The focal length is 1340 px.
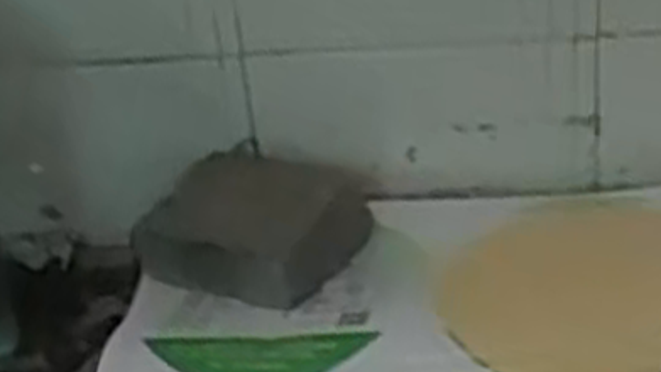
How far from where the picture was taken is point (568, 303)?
2.240 ft

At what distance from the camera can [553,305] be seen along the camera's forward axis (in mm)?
685

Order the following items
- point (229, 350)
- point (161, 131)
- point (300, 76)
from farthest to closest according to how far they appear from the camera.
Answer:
point (161, 131) > point (300, 76) > point (229, 350)

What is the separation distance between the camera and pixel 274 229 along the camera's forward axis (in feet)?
2.412

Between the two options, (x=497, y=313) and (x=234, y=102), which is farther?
(x=234, y=102)

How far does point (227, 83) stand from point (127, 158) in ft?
0.454

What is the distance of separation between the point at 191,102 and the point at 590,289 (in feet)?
0.891

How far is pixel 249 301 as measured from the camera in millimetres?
715

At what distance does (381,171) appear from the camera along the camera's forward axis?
2.626 ft

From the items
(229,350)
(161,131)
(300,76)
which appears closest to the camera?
(229,350)

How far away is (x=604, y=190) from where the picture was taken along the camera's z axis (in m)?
0.792

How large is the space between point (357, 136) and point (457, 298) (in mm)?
136

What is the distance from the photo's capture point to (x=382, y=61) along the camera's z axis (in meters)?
0.755

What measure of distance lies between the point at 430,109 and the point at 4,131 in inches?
10.29

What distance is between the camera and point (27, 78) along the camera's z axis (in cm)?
79.8

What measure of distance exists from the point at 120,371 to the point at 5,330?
11.9 cm

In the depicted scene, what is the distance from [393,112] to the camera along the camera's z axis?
77.4cm

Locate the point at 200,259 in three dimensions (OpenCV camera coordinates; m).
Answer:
(-0.070, 0.040, 0.726)

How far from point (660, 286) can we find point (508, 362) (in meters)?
0.086

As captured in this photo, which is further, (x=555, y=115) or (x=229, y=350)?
(x=555, y=115)

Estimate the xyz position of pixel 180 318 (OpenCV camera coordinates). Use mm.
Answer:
(-80, 71, 716)

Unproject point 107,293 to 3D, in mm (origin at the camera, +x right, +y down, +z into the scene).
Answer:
(-132, 64, 797)
